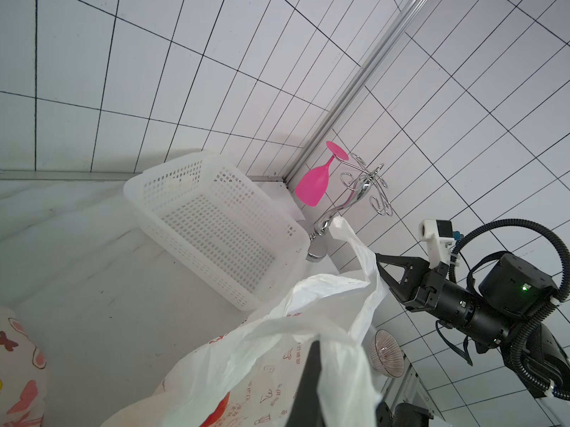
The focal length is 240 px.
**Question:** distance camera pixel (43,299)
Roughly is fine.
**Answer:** Approximately 15 inches.

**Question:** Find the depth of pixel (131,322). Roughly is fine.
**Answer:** Approximately 17 inches.

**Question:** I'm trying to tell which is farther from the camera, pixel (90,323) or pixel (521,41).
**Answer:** Pixel (521,41).

